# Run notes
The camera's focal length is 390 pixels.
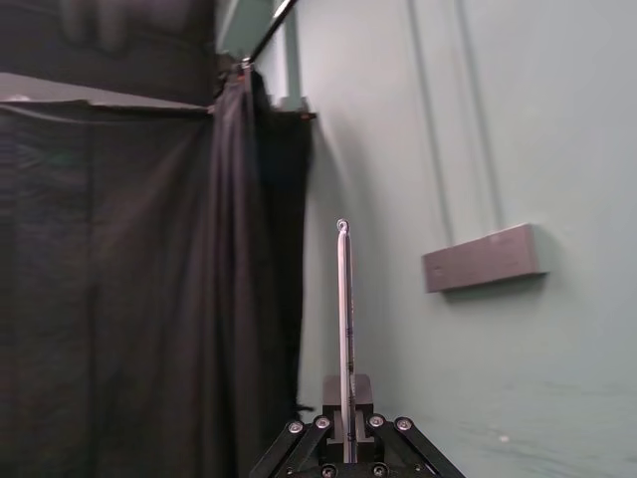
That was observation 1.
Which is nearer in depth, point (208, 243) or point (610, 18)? Point (610, 18) is the nearer one.
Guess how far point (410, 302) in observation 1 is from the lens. I'd say 968 millimetres.
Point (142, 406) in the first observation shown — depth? 1095 millimetres or so.
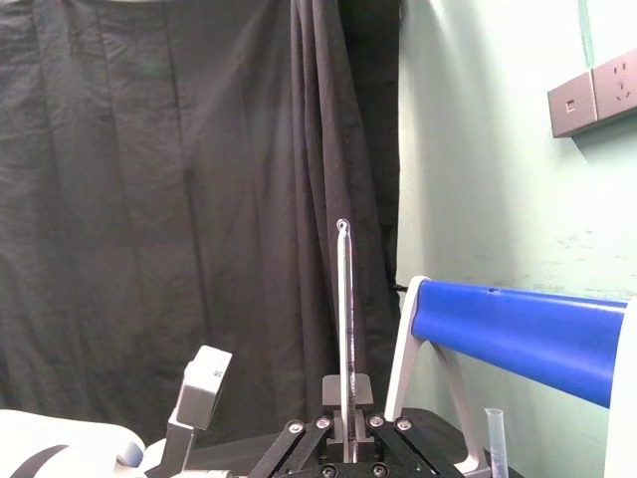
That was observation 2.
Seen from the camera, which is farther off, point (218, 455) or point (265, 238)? It's point (265, 238).
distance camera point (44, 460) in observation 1 That's 1008 millimetres.
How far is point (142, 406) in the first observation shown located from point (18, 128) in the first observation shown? It's about 905 millimetres.
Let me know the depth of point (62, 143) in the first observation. Roughly 1191 millimetres from the viewpoint.
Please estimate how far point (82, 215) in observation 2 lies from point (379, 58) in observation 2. That's roughly 1010 millimetres.
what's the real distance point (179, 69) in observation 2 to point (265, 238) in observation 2 It's about 569 millimetres.
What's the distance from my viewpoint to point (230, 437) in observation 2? I'd estimate 1150 millimetres.
